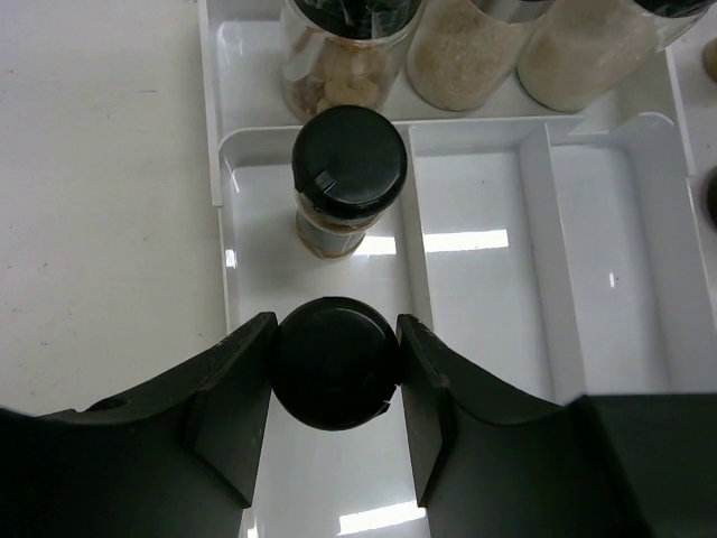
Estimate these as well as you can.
Find the left/right offset of the white tray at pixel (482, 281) relative to the tips of the gripper. Answer in centimeters. Just the number. Count right as positive.
=> +8.4
In a straight line, how far is the slim dark vial from the fingertips (centimeters)? Just the number.
=> 2.2
Tell me how much farther the gripper must advance to line up with the white tray. Answer in centimeters. Just the number.
=> 8.2
